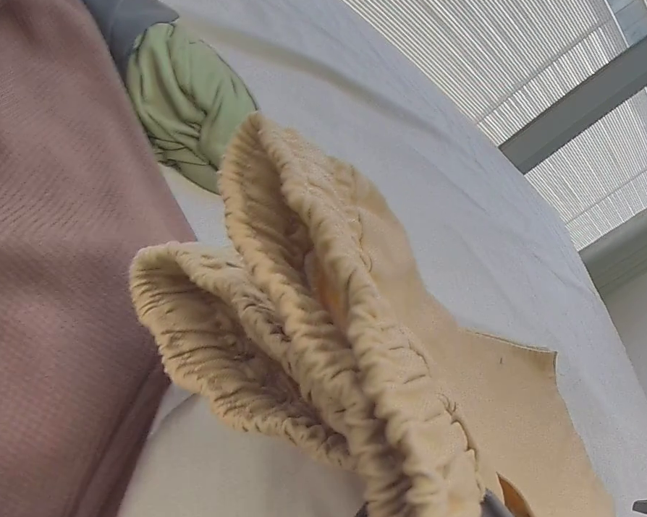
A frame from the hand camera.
camera-to-point column 483, row 101 distance (millimeters): 1303
camera-to-point column 473, row 234 distance (millimeters): 504
camera-to-point column 538, row 156 distance (millimeters): 1315
camera-to-point column 303, row 502 distance (millimeters): 161
camera-to-point column 87, row 174 distance (millimeters): 152
camera-to-point column 353, row 151 distance (millimeters): 401
direct distance point column 607, row 155–point column 303, row 502 (millimeters): 1796
